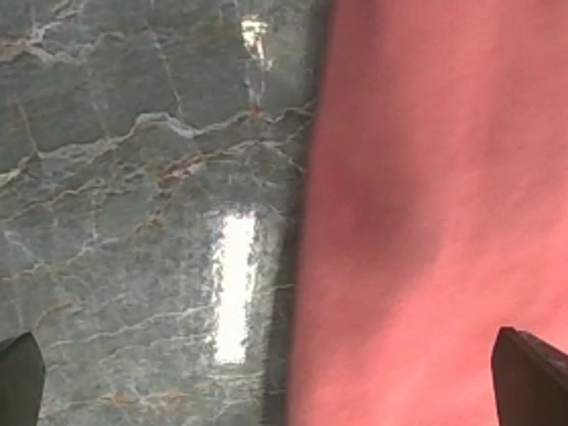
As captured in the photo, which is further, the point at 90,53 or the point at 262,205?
the point at 262,205

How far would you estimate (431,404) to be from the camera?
199mm

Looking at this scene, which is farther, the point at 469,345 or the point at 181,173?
the point at 469,345

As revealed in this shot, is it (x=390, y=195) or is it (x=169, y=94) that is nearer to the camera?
(x=169, y=94)

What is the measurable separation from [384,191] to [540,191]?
0.040 metres

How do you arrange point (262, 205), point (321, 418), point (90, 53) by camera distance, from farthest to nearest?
point (321, 418) → point (262, 205) → point (90, 53)

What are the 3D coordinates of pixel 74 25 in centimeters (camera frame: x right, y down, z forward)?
(-3.8, -3.4, 14.6)

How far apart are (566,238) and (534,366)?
77mm

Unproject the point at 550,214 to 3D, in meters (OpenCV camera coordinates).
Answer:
(0.064, 0.000, 0.191)

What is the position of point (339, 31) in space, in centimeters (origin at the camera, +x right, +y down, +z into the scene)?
(1.1, -3.6, 16.2)

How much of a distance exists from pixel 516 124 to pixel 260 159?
2.32 inches

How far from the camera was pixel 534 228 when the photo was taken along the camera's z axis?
191 millimetres

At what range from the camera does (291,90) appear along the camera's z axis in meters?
0.164

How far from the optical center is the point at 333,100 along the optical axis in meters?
0.168

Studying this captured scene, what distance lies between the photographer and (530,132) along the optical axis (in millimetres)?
182

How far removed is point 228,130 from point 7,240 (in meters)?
0.049

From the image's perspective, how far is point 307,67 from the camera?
0.163 m

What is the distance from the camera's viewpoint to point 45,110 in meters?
0.150

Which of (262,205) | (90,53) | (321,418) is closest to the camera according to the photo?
(90,53)

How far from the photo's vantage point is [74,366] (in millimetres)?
173

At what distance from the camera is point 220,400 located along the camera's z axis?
0.189 metres

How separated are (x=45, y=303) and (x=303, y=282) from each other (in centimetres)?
5.7

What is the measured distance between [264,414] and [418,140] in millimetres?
76
